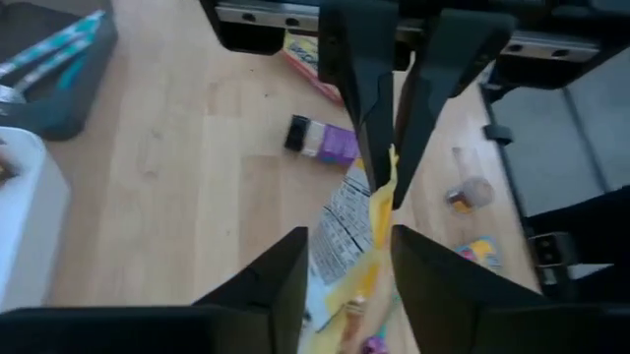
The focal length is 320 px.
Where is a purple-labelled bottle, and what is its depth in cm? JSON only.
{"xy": [325, 142], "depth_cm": 39.3}
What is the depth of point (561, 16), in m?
0.130
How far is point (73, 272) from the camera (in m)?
0.305
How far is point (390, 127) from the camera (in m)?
0.124
